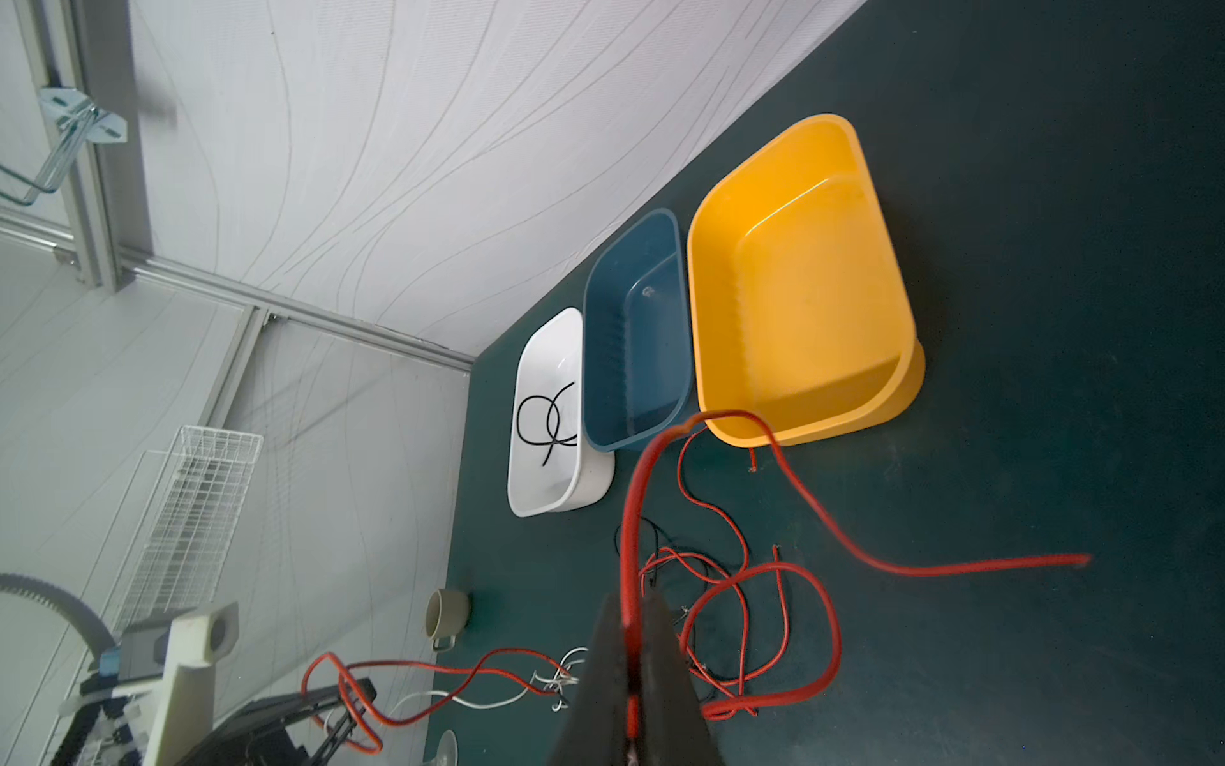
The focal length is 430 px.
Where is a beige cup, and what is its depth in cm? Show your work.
Pixel: (448, 608)
Edges: (440, 652), (452, 590)
Apparent size = sqrt((452 - 440)^2 + (652 - 590)^2) = 63 px
True size: about 9.8 cm
Distance = focal length * true size / apparent size = 430 * 9.8 / 63 = 66.9 cm
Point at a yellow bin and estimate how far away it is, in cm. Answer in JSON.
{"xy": [806, 344], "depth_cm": 37.0}
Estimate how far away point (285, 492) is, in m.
0.717
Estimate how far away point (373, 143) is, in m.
0.545
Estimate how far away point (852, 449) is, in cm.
32.4
